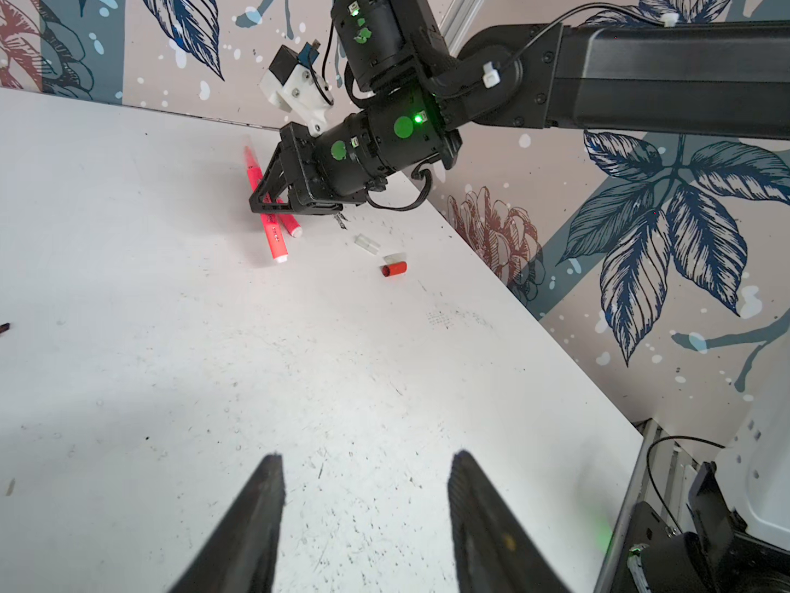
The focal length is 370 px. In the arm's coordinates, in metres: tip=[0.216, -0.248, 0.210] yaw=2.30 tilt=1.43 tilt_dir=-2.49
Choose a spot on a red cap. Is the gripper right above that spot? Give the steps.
Red cap: pixel (395, 269)
Where the gripper would land: below the picture
Error right in the picture: about 0.148 m
Error up in the picture: about 0.368 m
Picture right, in the arm's axes = (cos(yaw), sin(yaw)) = (cos(2.30), sin(2.30)) = (-0.666, 0.746)
Picture up, in the arm's axes = (-sin(yaw), cos(yaw)) = (-0.746, -0.666)
Move = error right * picture right + error up * picture up = 0.148 * (-0.666, 0.746) + 0.368 * (-0.746, -0.666) = (-0.373, -0.135) m
New position = tip + move = (0.216, -0.248) + (-0.373, -0.135) = (-0.157, -0.383) m
Distance to move = sqrt((-0.373)^2 + (-0.135)^2) = 0.397 m
Lined up (within 0.02 m)? 0.397 >= 0.02, so no
